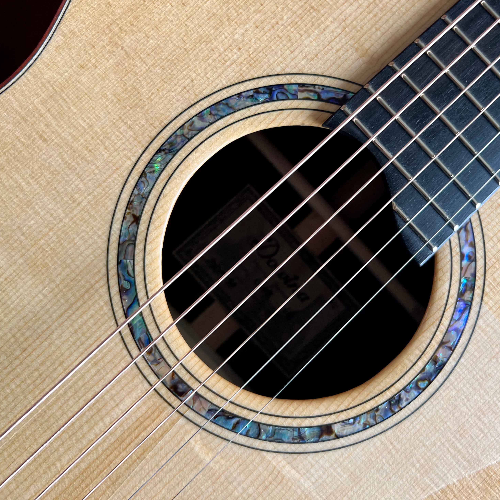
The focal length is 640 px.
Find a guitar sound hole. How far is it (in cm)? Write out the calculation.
Pixel: (313, 298)
Opposite edges: (226, 147), (358, 383)
Apparent size = √((358 − 226)² + (383 − 147)²) = 270 px
Real size ≈ 11.1 cm
Distance = focal length × real size ÷ apparent size = 640 × 11.1 ÷ 270 = 26.3 cm
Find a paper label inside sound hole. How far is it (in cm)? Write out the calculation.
Pixel: (271, 287)
Opposite edges: (210, 218), (322, 344)
Apparent size = √((322 − 210)² + (344 − 218)²) = 169 px
Real size ≈ 6.8 cm
Distance = focal length × real size ÷ apparent size = 640 × 6.8 ÷ 169 = 25.8 cm
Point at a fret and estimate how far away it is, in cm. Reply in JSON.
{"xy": [441, 129], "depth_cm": 21.9}
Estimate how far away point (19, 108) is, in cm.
20.4
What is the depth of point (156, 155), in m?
0.21
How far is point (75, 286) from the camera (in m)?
0.21
